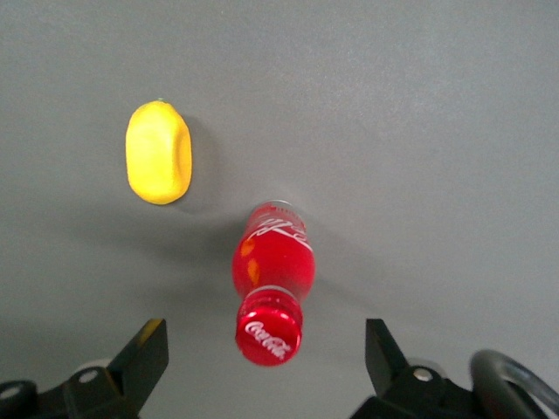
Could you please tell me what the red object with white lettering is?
It is a Coca-Cola bottle.
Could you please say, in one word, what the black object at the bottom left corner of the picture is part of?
Gripper
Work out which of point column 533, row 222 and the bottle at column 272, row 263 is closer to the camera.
The bottle at column 272, row 263
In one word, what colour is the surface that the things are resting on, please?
Grey
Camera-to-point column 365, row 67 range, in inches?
11.2 inches
